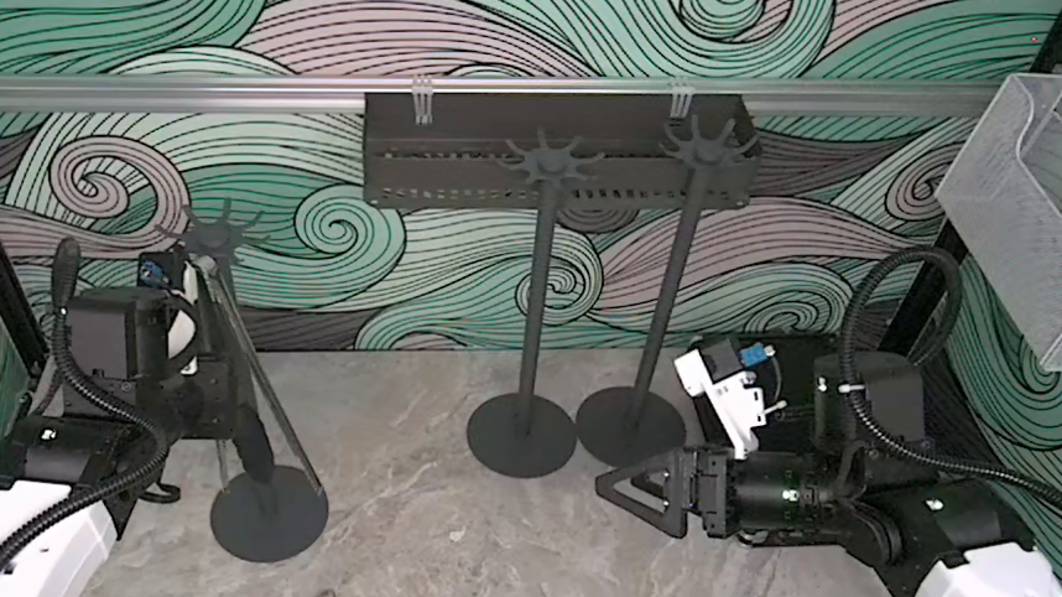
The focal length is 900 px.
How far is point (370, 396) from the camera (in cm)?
119.6
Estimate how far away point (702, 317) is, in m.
1.239
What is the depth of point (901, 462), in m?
0.590
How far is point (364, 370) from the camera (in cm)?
123.0
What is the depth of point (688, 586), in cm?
101.0
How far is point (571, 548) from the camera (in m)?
1.048
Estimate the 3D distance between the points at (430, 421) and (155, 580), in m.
0.391
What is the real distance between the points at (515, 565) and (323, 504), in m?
0.239
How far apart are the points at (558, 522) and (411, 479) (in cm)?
18.6
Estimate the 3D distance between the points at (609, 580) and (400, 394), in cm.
37.3
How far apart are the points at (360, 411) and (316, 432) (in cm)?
6.7
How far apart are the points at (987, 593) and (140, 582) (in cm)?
81.8
